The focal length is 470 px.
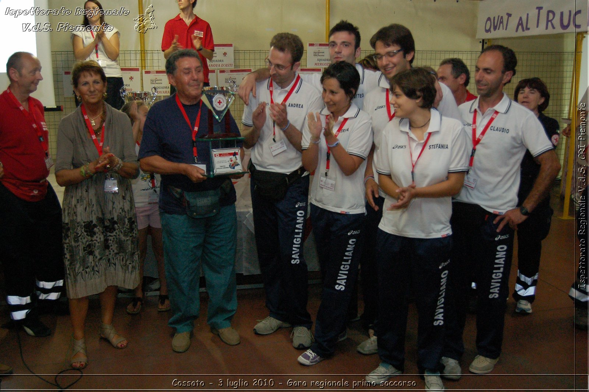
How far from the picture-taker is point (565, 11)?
173 inches

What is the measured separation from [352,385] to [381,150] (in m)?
1.31

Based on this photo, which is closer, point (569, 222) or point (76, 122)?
point (76, 122)

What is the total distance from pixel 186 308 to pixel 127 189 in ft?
2.78

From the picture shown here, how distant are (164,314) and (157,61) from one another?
4.26m

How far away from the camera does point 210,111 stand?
2.84 metres

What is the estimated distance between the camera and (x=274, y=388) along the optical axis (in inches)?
102

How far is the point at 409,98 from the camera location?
233 cm

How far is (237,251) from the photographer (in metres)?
3.86

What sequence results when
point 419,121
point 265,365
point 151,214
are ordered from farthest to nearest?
point 151,214
point 265,365
point 419,121

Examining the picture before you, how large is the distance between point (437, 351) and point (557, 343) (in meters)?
1.10

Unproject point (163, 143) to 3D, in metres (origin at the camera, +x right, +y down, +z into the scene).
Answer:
(-0.79, -0.31, 2.82)

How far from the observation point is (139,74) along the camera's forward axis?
5.96m

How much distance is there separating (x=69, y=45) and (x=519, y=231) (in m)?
5.94

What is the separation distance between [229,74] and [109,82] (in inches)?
67.0

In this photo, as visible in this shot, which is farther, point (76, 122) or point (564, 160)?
point (564, 160)

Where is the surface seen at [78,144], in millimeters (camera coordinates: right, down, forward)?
(-1310, -312, 2838)

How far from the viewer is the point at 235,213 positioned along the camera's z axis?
10.5 ft

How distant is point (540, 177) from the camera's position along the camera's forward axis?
8.37 ft

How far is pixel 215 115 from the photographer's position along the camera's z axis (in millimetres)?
2832

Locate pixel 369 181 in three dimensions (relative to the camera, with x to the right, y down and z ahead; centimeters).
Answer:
(44, -8, 271)

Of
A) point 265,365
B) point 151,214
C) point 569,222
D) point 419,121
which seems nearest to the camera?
point 419,121

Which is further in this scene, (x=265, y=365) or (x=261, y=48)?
(x=261, y=48)
